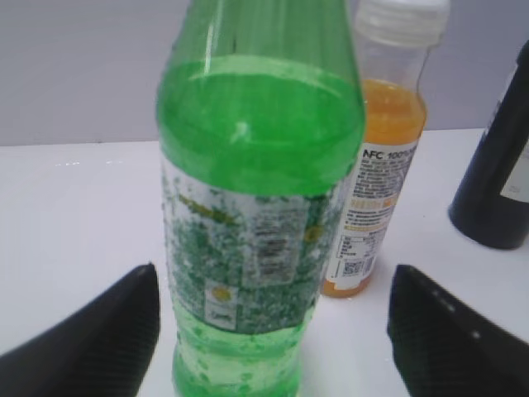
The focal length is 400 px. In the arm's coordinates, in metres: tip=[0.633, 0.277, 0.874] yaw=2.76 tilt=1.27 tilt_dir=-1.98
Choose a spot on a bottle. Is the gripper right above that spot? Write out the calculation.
Bottle: at (257, 208)
Going straight down, the gripper lands at: (274, 296)
Error right in the picture ≈ -0.007 m
Error up in the picture ≈ 0.004 m
Picture right, in the arm's axes = (cos(yaw), sin(yaw)) = (cos(2.76), sin(2.76)) = (-0.928, 0.372)
Picture up, in the arm's axes = (-sin(yaw), cos(yaw)) = (-0.372, -0.928)
Move = error right · picture right + error up · picture up = -0.007 · (-0.928, 0.372) + 0.004 · (-0.372, -0.928) = (0.005, -0.006) m
Target = tip + move = (0.633, 0.277) + (0.005, -0.006) = (0.638, 0.271) m
Distance to move = √(0.005² + (-0.006)²) = 0.008 m
Lined up (within 0.02 m)? 0.008 < 0.02, so yes
